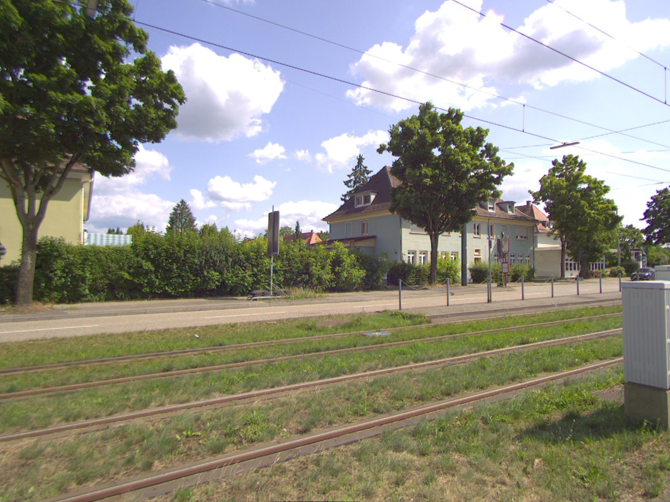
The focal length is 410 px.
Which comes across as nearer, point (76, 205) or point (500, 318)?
point (500, 318)

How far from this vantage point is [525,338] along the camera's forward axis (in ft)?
27.1

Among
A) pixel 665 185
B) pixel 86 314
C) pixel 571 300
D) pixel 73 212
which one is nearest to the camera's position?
pixel 86 314

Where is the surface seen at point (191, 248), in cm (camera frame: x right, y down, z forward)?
(-699, -11, 1980)

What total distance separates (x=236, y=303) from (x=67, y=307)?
560 centimetres

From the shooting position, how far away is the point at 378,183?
39.6 metres

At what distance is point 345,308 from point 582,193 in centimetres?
3798

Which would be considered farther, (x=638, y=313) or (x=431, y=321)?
(x=431, y=321)

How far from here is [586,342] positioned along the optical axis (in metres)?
7.63

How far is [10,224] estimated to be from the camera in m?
20.0

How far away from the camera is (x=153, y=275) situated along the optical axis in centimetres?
1874

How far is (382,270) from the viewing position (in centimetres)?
2744

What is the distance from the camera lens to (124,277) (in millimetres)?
18155

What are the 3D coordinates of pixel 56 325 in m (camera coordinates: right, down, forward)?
(-6.35, 1.64, 9.15)

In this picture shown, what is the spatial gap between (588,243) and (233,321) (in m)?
50.4

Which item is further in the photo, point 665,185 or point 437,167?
point 665,185

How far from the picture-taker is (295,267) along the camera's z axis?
2304 cm

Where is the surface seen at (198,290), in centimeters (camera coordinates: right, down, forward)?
(-666, 183, 1981)

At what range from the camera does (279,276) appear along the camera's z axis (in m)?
22.5

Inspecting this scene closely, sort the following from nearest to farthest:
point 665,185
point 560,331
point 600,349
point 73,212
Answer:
point 600,349, point 560,331, point 73,212, point 665,185

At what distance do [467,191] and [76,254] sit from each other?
2236 centimetres

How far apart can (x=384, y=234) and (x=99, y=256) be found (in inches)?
956

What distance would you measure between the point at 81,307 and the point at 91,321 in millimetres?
4908
